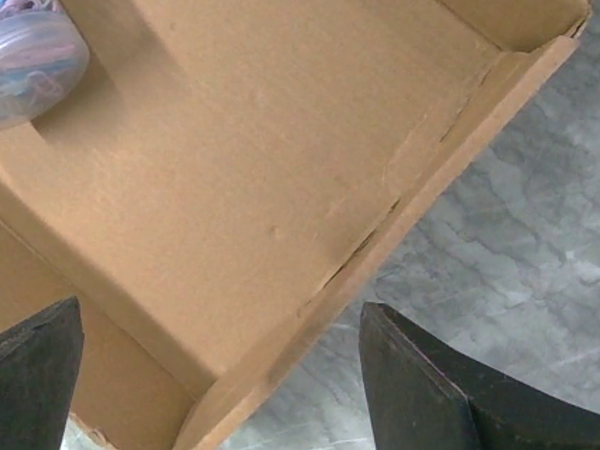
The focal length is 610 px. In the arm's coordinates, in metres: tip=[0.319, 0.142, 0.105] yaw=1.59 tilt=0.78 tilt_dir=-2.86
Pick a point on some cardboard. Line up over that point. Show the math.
Cardboard: pixel (326, 40)
Going straight down, the gripper lands at: (293, 261)
Error right in the image ≈ 0.013 m
Error up in the image ≈ 0.083 m
Image right, in the arm's axes = (cos(yaw), sin(yaw)) = (cos(1.59), sin(1.59)) = (-0.019, 1.000)
Image up, in the arm's axes = (-sin(yaw), cos(yaw)) = (-1.000, -0.019)
Move = error right × image right + error up × image up = 0.013 × (-0.019, 1.000) + 0.083 × (-1.000, -0.019) = (-0.083, 0.011) m
Target = tip + move = (0.319, 0.142) + (-0.083, 0.011) = (0.236, 0.153) m
Length of the move = √((-0.083)² + 0.011²) = 0.084 m
Lined up before moving (within 0.02 m)? 0.084 ≥ 0.02, so no
